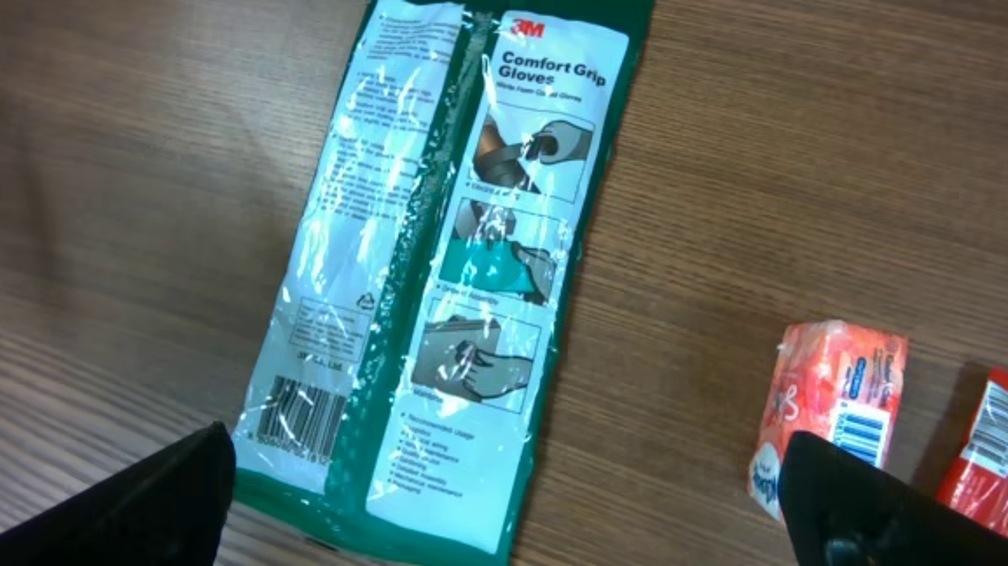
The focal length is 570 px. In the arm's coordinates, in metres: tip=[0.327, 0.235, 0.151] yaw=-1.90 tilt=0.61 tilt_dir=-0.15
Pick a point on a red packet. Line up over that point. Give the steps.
Red packet: at (835, 390)
Going straight down, the gripper lands at: (549, 390)
Offset right in the picture ≈ 0.099 m
Offset up in the picture ≈ 0.004 m
Picture right, in the arm's axes = (cos(yaw), sin(yaw)) = (cos(-1.90), sin(-1.90)) = (-0.323, -0.946)
Picture up, in the arm's axes = (-sin(yaw), cos(yaw)) = (0.946, -0.323)
Move = offset right × picture right + offset up × picture up = 0.099 × (-0.323, -0.946) + 0.004 × (0.946, -0.323) = (-0.028, -0.095) m
Goal = tip + move = (0.327, 0.235) + (-0.028, -0.095) = (0.299, 0.140) m
Distance to move = √((-0.028)² + (-0.095)²) = 0.099 m
Lined up to begin with (within 0.02 m)? 0.099 ≥ 0.02, so no
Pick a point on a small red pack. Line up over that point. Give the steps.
Small red pack: at (991, 484)
Going straight down, the gripper lands at: (549, 390)
Offset right in the picture ≈ 0.167 m
Offset up in the picture ≈ -0.032 m
Picture right, in the arm's axes = (cos(yaw), sin(yaw)) = (cos(-1.90), sin(-1.90)) = (-0.323, -0.946)
Picture up, in the arm's axes = (-sin(yaw), cos(yaw)) = (0.946, -0.323)
Move = offset right × picture right + offset up × picture up = 0.167 × (-0.323, -0.946) + (-0.032) × (0.946, -0.323) = (-0.084, -0.148) m
Goal = tip + move = (0.327, 0.235) + (-0.084, -0.148) = (0.243, 0.087) m
Distance to move = √((-0.084)² + (-0.148)²) = 0.170 m
Lined up to begin with (within 0.02 m)? 0.170 ≥ 0.02, so no
